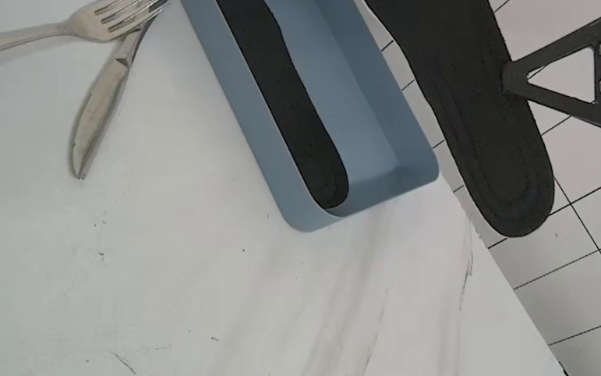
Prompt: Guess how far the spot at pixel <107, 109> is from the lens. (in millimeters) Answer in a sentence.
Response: Along the camera's viewing axis, the spot at pixel <107, 109> is 377 millimeters out.

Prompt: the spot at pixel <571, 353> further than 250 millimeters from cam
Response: yes

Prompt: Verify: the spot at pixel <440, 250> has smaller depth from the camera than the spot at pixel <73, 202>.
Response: no

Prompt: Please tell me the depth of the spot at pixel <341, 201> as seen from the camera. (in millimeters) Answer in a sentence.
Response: The distance from the camera to the spot at pixel <341, 201> comes out to 440 millimeters.

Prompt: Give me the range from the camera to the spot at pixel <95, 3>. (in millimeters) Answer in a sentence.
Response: In this image, the depth of the spot at pixel <95, 3> is roughly 404 millimeters.

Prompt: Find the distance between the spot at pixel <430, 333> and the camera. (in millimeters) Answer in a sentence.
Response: Relative to the camera, the spot at pixel <430, 333> sits at a depth of 471 millimeters.

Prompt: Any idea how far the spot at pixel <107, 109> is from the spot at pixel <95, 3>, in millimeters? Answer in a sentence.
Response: The estimated distance from the spot at pixel <95, 3> to the spot at pixel <107, 109> is 81 millimeters.

